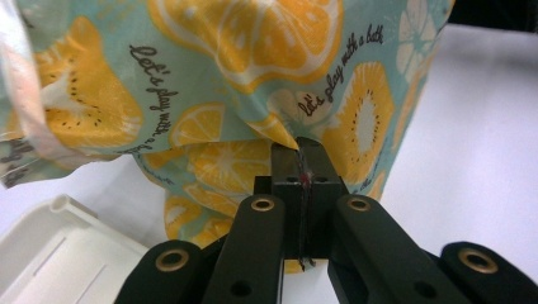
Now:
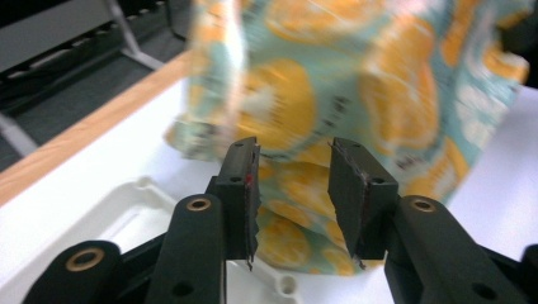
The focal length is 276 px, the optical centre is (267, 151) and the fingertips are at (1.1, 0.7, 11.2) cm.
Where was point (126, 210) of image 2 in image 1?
[53, 235]
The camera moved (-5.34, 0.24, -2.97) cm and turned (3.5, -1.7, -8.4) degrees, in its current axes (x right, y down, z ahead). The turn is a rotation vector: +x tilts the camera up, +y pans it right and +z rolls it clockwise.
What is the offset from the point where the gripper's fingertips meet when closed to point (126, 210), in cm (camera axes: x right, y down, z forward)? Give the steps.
Same point in image 1: (53, 235)
Lens distortion: small
Corrected for the turn = (53, 235) rotated by (-3.5, 1.7, 8.4) degrees = (51, 220)
Shift in x = 51 − 126 = -75 px
Pixels from centre = 51 − 267 = -216 px
Depth = (focal length × move right − pixels from centre × move ahead) / shift = (276 × (-5.34) − (-216) × (-2.97)) / (-75) = (-1473.84 − 641.52) / (-75) = -2115.36 / (-75) = 28.2 cm
Right of the camera ≈ -14.6 cm
Down from the camera ≈ 6.1 cm
From the fingertips = (right, down, depth) − fingertips = (-14.6, 6.1, 28.2) − (1.1, 0.7, 11.2) = (-15.7, 5.4, 17.0) cm
Between the fingers? no
